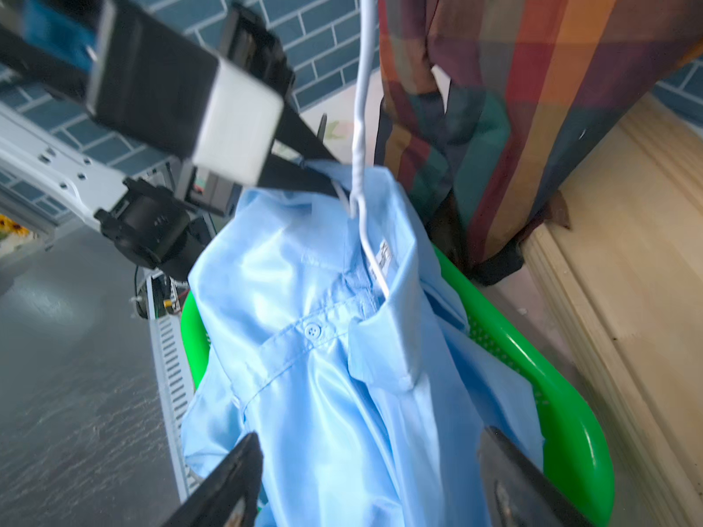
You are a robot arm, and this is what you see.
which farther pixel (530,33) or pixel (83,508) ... Pixel (83,508)
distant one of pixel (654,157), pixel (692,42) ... Pixel (654,157)
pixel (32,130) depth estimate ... 32.6 centimetres
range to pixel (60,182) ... 32.6 centimetres
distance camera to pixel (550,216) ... 34.6 centimetres
